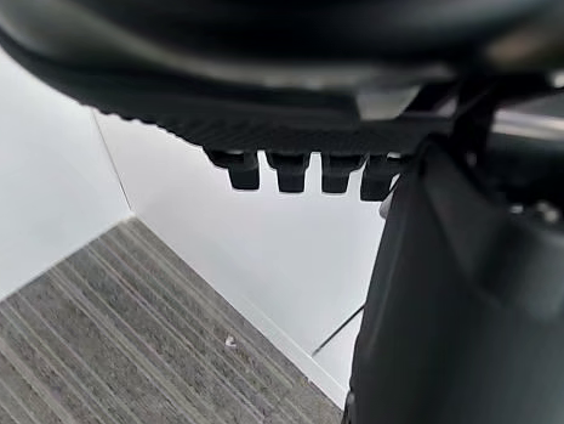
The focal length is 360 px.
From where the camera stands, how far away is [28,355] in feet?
1.885

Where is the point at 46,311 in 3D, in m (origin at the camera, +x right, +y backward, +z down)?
(-0.377, -0.609, 0.161)

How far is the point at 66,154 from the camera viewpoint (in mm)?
526

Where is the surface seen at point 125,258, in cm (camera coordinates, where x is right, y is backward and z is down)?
(-27.9, -67.3, 8.3)

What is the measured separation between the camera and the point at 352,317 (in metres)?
0.342

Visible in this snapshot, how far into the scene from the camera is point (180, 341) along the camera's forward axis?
2.016ft

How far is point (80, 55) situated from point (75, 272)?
68.6 centimetres

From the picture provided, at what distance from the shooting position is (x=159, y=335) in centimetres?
61.5

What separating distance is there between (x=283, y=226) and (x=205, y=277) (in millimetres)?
381

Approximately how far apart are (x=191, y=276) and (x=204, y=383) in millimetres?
185

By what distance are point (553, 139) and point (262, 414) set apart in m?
0.633

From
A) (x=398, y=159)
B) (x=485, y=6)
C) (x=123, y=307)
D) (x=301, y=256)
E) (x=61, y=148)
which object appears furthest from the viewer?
(x=123, y=307)

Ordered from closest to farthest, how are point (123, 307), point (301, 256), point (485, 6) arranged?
point (485, 6)
point (301, 256)
point (123, 307)

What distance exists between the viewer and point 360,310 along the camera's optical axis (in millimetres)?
318

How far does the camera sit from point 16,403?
1.774 ft

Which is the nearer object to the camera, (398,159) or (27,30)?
(27,30)

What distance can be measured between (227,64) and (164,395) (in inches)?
24.75

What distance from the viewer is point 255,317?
59.9 centimetres

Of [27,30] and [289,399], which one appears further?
[289,399]

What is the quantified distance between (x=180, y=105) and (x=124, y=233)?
69.8cm

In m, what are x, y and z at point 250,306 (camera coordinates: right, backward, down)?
(-0.049, -0.575, 0.150)

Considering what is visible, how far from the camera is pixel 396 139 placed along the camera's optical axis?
2.34 inches

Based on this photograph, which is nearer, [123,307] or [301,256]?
[301,256]
